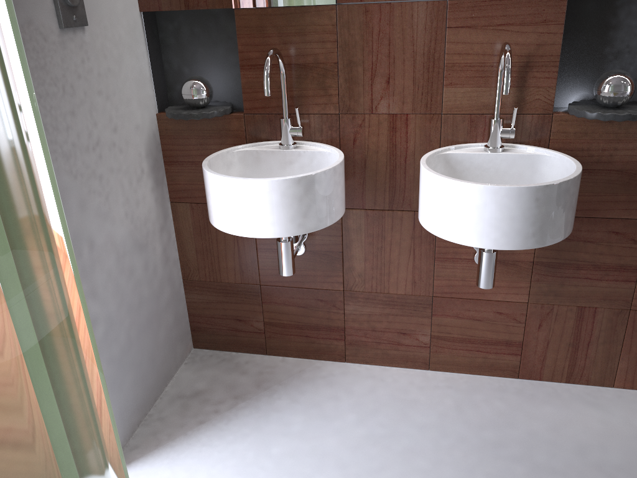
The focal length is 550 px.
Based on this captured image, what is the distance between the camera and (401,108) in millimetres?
1689

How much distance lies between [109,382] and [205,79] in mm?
990

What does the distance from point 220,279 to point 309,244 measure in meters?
0.39

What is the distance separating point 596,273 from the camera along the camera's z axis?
5.82ft

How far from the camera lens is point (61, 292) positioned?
0.97ft

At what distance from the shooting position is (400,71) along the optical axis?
1646 mm

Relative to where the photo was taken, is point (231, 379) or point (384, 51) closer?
point (384, 51)

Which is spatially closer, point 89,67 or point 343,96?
point 89,67

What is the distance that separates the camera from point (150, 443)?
70.1 inches

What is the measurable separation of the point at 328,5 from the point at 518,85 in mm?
598

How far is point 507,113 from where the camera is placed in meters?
1.63

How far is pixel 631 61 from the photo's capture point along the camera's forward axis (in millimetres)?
1613

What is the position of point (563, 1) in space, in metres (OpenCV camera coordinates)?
(0.66, -0.64, 1.49)

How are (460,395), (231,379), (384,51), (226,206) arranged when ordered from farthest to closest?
1. (231,379)
2. (460,395)
3. (384,51)
4. (226,206)

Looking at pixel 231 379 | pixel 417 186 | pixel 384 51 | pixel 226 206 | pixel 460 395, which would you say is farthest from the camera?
pixel 231 379

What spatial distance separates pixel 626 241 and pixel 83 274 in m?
1.62

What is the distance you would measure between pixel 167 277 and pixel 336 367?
2.35 ft

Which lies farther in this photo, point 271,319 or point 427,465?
point 271,319

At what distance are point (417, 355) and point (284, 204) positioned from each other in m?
0.90

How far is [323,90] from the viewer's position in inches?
67.6

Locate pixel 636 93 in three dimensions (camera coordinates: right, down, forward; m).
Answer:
(0.95, -0.43, 1.64)

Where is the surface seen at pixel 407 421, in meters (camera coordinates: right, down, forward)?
(0.29, 0.60, 1.82)

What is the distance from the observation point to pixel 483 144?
5.47 feet
